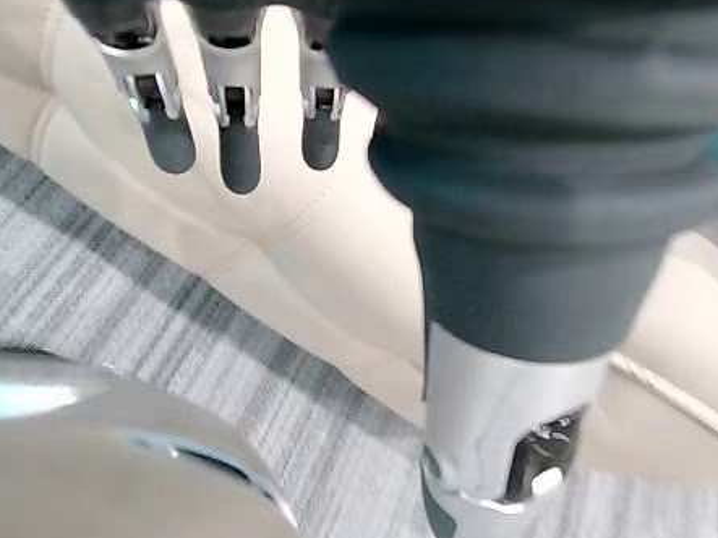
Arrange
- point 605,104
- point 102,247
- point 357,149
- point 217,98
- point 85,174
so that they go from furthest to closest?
point 102,247 > point 85,174 > point 357,149 > point 217,98 > point 605,104

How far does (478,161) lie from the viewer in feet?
0.185

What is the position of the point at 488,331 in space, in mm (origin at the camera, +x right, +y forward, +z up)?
(17, 67, -8)

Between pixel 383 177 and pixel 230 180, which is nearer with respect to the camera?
pixel 383 177

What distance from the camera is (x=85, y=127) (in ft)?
1.132

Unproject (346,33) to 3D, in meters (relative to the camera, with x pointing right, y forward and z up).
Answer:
(-0.002, 0.058, 0.028)

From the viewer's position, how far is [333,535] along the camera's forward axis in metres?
0.661

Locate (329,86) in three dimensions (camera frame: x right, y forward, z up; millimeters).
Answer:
(-9, 148, 55)

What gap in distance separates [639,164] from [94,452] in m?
0.177

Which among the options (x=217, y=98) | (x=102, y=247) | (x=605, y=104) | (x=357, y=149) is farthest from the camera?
(x=102, y=247)

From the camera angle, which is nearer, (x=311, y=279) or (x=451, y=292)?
(x=451, y=292)

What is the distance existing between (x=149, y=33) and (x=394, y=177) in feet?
0.294

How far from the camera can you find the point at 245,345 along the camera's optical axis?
639mm

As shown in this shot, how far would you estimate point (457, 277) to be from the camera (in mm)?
67

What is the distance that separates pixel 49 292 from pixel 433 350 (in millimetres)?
567

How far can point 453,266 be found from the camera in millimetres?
66

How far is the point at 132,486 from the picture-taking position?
0.510 feet

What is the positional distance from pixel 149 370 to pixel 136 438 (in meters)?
0.388

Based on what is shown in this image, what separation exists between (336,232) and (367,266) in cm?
3.6

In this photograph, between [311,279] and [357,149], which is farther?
[311,279]

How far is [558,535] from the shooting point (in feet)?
2.897

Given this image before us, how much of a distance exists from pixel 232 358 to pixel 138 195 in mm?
292

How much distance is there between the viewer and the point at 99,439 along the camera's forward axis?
17.5cm
